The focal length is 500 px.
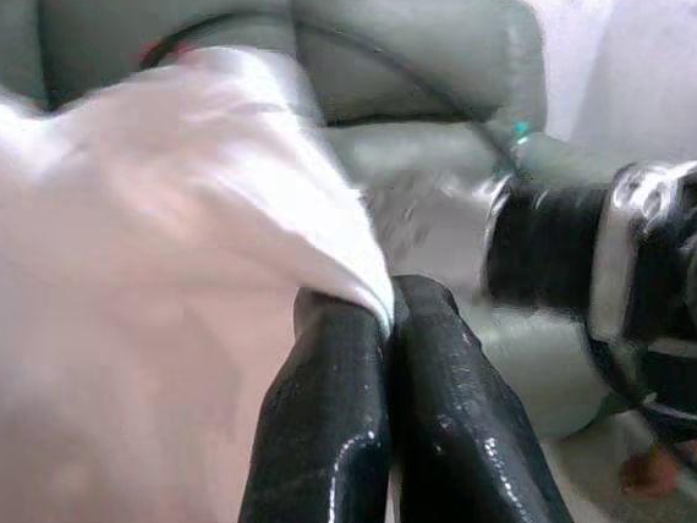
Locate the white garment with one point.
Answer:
(127, 280)

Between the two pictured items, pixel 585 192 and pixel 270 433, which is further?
pixel 585 192

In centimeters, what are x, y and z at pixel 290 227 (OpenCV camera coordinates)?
(-0.9, -0.5, 7.9)

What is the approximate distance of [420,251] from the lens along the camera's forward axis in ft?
0.77

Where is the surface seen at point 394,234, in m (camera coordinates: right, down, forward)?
(0.022, -0.013, 0.239)

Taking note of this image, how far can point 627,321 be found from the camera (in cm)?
19.6

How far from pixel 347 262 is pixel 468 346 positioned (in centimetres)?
2.3

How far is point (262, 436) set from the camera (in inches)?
2.35

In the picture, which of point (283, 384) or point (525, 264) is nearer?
point (283, 384)

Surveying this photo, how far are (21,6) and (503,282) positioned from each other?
103.7cm

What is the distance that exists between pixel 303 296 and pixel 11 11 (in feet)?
3.57

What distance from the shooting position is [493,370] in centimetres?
6.7

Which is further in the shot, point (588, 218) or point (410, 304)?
point (588, 218)

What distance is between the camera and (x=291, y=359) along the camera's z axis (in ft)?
0.22

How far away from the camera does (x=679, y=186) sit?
0.18m

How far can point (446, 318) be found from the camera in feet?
0.23

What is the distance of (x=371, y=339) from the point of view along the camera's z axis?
6.7 centimetres
